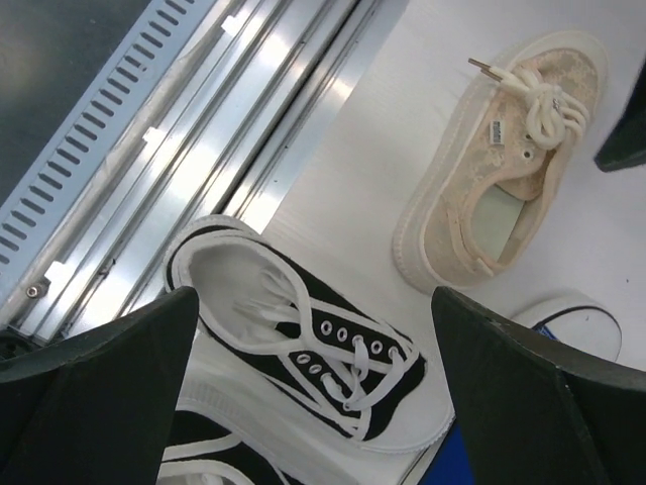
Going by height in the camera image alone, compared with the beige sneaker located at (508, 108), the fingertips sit lower.
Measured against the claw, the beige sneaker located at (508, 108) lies right.
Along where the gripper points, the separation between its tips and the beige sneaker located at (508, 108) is 19.0 cm.
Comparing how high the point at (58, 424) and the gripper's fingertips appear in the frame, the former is lower.
